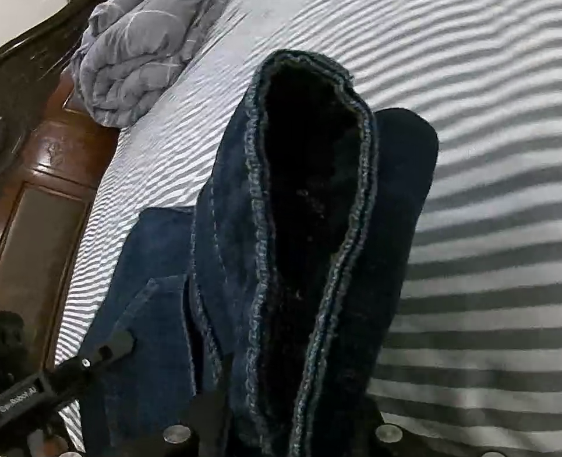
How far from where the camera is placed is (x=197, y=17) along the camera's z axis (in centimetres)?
90.3

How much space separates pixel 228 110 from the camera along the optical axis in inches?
18.15

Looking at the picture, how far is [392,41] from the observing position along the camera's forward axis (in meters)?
0.257

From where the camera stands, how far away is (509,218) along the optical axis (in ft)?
0.472

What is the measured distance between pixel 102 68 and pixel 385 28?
37.35 inches

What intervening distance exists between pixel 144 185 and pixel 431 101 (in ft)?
1.877

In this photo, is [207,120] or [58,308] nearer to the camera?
[207,120]

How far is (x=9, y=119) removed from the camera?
1.085 meters

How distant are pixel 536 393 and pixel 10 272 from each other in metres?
1.310

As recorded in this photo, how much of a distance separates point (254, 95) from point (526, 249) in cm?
13.0

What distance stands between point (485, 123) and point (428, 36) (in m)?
0.104

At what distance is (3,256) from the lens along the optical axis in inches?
37.14

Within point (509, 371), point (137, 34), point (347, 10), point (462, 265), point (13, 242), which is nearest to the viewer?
point (509, 371)

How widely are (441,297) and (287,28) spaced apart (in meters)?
0.418

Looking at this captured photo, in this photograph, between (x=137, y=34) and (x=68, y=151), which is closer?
(x=137, y=34)

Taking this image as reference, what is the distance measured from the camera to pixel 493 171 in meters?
0.158

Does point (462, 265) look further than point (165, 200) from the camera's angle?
No

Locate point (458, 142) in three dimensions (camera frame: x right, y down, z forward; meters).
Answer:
(0.098, -0.050, 0.180)

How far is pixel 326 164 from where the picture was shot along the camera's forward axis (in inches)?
3.54

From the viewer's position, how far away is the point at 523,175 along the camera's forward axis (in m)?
0.144

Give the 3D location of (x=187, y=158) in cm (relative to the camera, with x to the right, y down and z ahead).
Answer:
(-13.6, -10.4, 51.1)

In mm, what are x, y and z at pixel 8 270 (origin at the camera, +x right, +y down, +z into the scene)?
(-908, 110, 942)

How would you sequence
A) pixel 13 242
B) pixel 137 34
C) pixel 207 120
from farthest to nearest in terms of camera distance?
1. pixel 13 242
2. pixel 137 34
3. pixel 207 120
